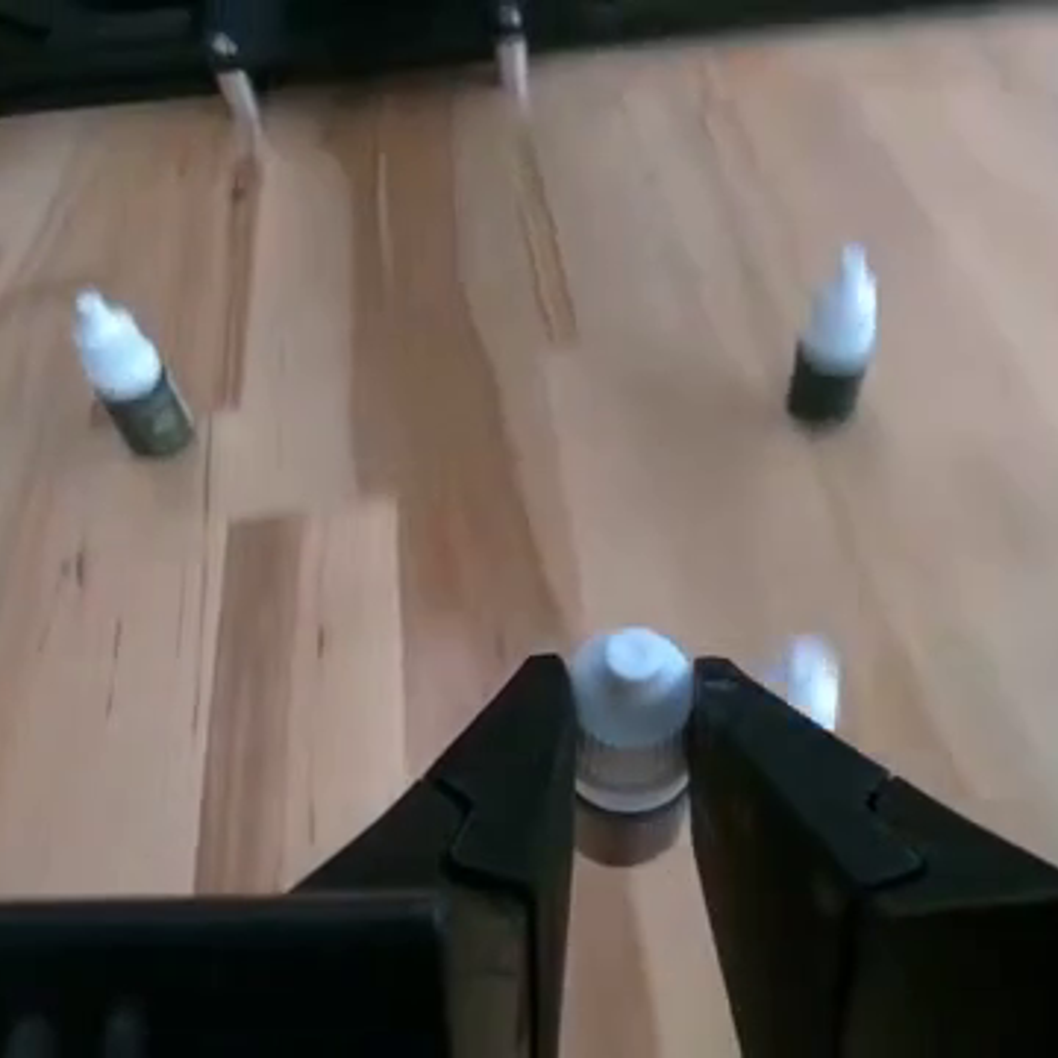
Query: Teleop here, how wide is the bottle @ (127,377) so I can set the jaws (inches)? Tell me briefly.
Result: Best guess: 0.7 inches.
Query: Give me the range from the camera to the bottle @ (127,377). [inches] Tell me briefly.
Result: The camera is 9.5 inches from the bottle @ (127,377).
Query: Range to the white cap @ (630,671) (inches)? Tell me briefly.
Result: 3.9 inches, roughly.
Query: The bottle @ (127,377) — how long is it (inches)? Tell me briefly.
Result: close to 1.9 inches
